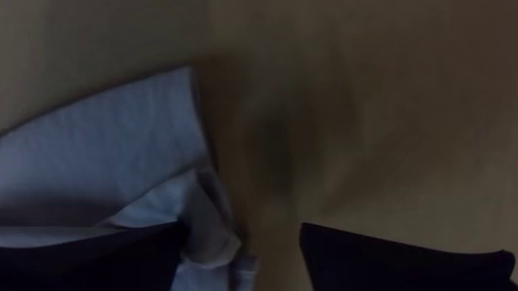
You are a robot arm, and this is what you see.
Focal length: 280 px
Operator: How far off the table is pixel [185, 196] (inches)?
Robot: 0.6
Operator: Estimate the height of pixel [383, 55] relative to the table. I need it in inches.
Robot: 0.0
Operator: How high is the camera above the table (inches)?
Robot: 4.9
